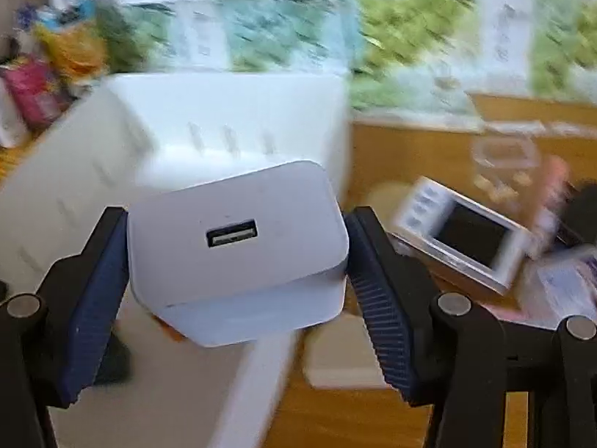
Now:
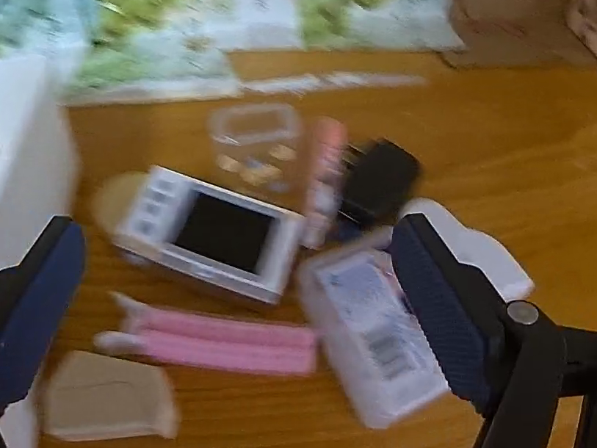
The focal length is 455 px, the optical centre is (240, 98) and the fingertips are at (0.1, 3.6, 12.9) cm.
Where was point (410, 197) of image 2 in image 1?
out of view
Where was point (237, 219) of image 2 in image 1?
[482, 226]
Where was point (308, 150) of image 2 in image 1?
[540, 180]
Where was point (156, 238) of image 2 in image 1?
[422, 232]
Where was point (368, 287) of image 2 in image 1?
[573, 289]
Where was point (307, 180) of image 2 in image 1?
[536, 203]
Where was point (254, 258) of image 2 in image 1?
[491, 258]
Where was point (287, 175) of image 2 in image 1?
[522, 198]
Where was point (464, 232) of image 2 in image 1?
out of view
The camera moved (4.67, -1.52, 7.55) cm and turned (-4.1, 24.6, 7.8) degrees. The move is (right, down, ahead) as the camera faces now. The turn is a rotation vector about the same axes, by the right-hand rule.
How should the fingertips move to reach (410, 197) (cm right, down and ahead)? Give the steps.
Match in image 1: out of view, so can't triangulate
Depth ~ 26.4 cm
Right of the camera ~ 10.5 cm
Down from the camera ~ 6.1 cm
From the fingertips = (right, down, depth) - fingertips = (10.5, 6.1, 26.4) - (0.1, 3.6, 12.9) = (10.4, 2.5, 13.5) cm
Between the fingers? no
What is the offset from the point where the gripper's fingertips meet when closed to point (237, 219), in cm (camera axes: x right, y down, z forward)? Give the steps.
Match in image 1: (482, 226)
Lens distortion: too large to triangulate
Depth ~ 23.9 cm
Right of the camera ~ -0.2 cm
Down from the camera ~ 6.6 cm
From the fingertips = (right, down, depth) - fingertips = (-0.2, 6.6, 23.9) - (0.1, 3.6, 12.9) = (-0.3, 3.0, 11.0) cm
Between the fingers? no
